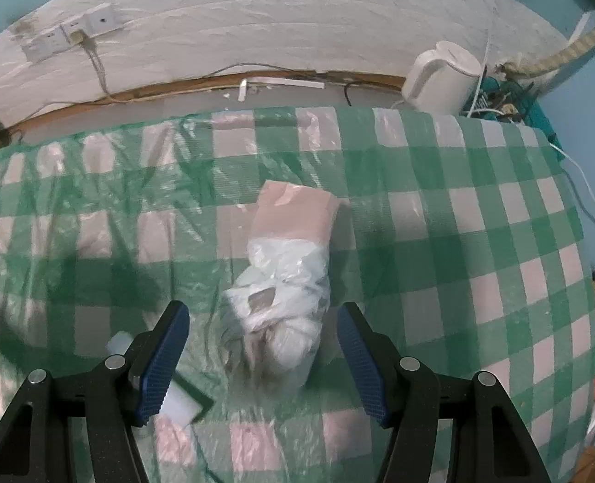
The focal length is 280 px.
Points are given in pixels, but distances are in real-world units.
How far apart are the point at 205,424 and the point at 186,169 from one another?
6.60 inches

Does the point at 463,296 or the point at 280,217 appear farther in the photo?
the point at 463,296

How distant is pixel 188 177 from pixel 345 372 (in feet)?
0.534

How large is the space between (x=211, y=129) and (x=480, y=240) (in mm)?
217

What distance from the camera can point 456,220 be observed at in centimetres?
19.2

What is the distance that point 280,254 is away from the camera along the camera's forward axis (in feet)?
0.463

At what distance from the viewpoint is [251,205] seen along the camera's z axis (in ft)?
0.593

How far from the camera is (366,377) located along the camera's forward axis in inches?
3.22

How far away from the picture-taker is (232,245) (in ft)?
0.572

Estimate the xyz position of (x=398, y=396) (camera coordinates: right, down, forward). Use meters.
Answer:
(0.029, 0.043, 0.067)

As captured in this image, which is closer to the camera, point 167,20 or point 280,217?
point 280,217

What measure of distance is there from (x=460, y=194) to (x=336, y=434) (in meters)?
0.192

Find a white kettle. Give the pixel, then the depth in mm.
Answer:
[442,78], 485 mm

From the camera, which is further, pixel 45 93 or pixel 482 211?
pixel 45 93

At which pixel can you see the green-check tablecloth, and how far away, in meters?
(482,232), 0.191 meters

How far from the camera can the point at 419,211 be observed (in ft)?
0.625

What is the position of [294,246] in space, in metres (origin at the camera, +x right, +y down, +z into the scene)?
(-0.002, 0.002, 0.142)

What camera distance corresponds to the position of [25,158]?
159mm

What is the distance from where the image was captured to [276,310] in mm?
127
